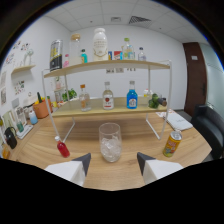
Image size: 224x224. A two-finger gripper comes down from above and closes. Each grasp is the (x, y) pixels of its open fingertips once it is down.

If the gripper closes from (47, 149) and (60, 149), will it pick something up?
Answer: No

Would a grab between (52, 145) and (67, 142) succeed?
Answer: Yes

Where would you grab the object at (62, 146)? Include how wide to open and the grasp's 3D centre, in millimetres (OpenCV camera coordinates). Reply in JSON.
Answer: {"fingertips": [[54, 146], [65, 142]], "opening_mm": 48, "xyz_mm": [-195, 120, 270]}

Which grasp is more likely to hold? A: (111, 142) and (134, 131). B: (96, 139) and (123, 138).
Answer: B

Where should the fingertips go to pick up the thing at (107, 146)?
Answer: [[95, 137], [124, 135]]

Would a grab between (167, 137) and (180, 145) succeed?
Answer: Yes

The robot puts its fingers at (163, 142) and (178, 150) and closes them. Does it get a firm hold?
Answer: No

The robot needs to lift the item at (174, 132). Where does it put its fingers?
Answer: [[164, 143], [181, 139]]

